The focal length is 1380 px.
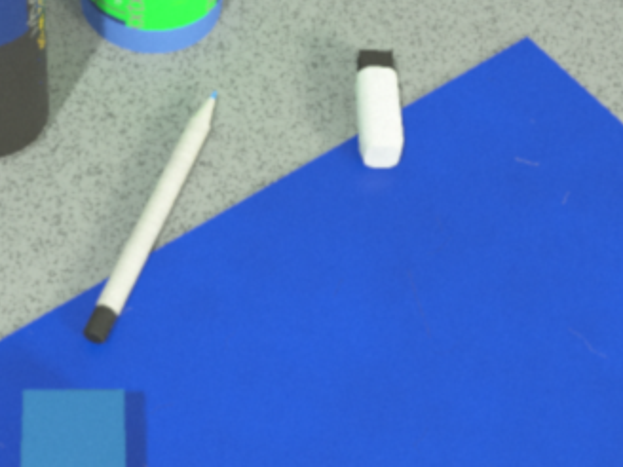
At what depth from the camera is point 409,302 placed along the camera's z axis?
21.59 inches

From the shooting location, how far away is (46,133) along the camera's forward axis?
0.57 m

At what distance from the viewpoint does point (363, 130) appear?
577mm

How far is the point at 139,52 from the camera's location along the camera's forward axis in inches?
23.87

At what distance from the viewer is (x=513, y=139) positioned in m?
0.60
